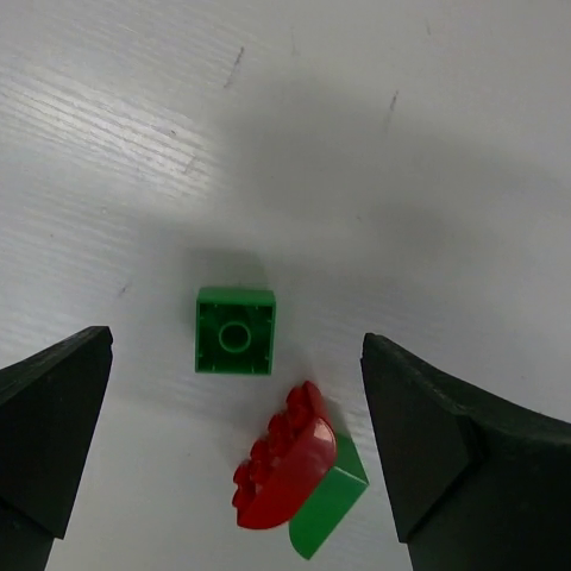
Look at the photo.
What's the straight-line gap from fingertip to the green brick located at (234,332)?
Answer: Estimated at 4.3 centimeters.
